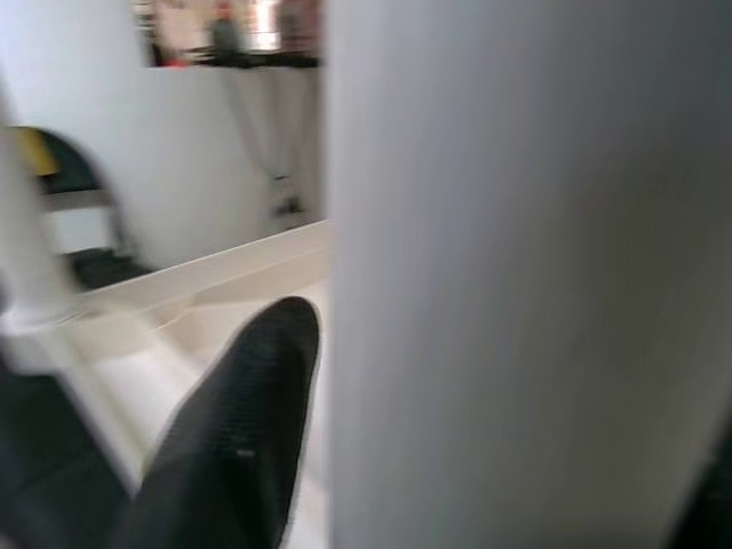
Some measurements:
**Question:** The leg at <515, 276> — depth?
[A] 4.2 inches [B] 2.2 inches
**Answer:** B

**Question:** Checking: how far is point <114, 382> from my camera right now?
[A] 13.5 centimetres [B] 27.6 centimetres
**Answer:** B

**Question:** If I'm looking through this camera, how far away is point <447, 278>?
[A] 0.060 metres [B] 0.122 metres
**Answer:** A

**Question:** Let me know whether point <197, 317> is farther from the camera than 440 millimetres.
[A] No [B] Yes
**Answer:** A

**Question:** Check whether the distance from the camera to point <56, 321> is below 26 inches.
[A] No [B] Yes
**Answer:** B

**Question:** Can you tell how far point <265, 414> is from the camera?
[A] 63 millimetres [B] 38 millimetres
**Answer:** A

